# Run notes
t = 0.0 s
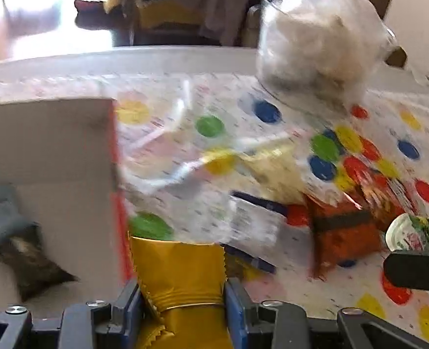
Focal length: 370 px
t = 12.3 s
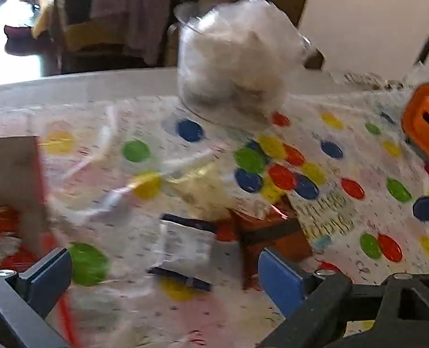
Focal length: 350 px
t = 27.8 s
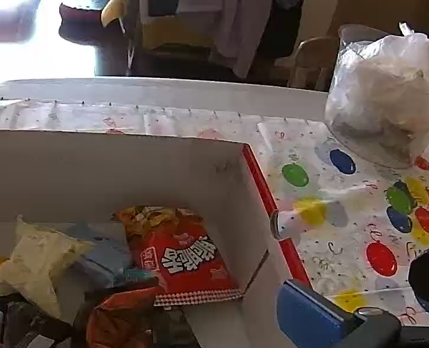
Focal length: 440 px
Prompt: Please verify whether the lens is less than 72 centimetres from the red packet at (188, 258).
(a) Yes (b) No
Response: a

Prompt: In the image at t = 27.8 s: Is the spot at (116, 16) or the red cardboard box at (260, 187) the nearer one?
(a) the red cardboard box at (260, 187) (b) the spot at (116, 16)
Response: a

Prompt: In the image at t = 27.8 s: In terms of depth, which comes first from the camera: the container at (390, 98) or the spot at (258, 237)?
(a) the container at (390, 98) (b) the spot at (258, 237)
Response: b

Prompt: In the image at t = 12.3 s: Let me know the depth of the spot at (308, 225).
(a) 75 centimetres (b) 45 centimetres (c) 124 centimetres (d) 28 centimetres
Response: b

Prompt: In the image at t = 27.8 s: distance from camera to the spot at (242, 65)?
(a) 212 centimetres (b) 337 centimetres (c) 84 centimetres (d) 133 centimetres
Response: a

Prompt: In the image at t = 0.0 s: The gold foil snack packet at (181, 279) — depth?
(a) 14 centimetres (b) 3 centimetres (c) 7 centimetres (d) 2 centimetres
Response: a

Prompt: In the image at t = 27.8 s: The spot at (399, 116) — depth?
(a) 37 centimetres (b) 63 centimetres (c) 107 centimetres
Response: b

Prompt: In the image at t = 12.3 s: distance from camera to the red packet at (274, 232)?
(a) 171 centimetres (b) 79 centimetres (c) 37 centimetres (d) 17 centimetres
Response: c

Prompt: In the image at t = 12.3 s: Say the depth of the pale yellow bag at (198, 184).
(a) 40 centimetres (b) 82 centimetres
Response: a

